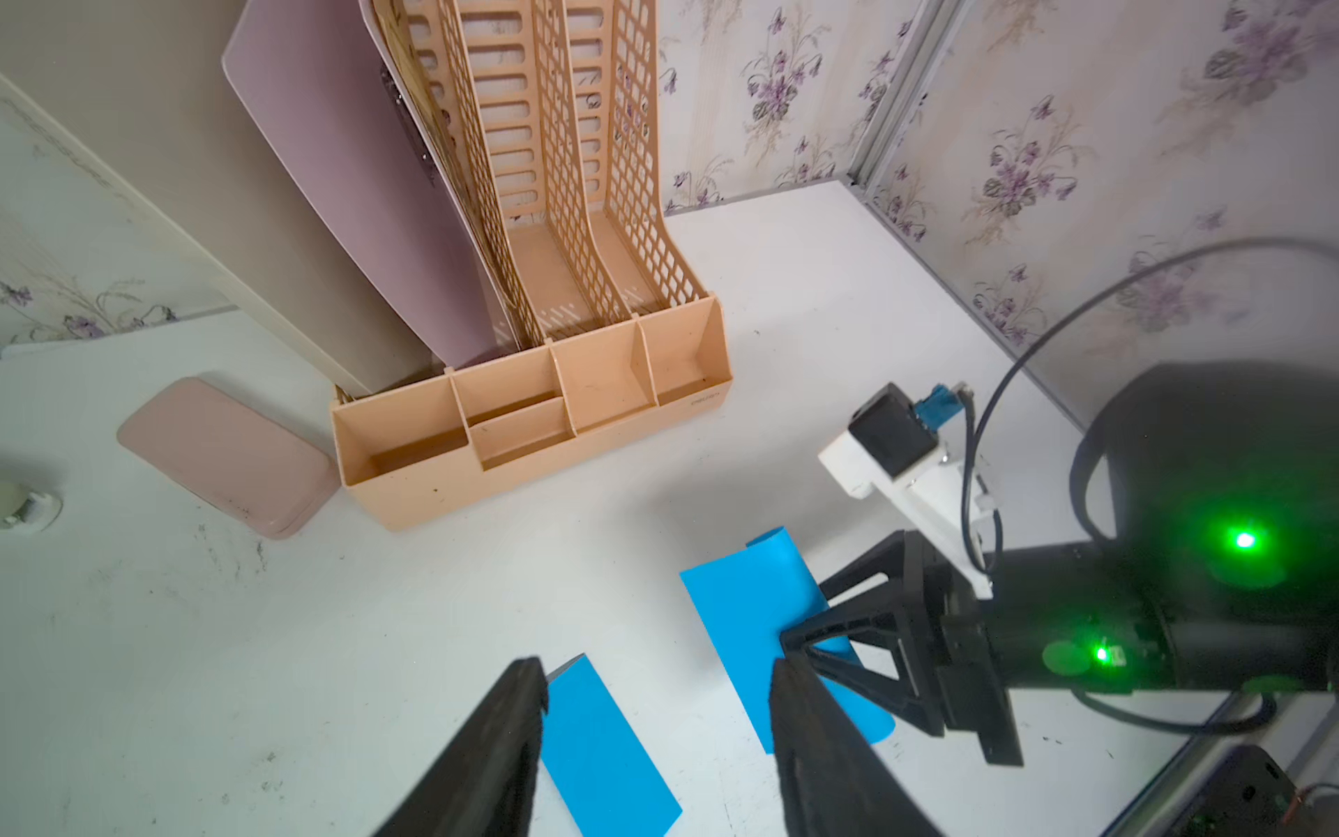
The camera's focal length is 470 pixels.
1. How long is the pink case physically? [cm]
16.9cm, roughly.
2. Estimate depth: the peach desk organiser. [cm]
Looks like 41.0cm.
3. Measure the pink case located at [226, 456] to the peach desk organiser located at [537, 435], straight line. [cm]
About 24.1cm.
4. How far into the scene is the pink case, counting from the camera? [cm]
37.2cm from the camera.
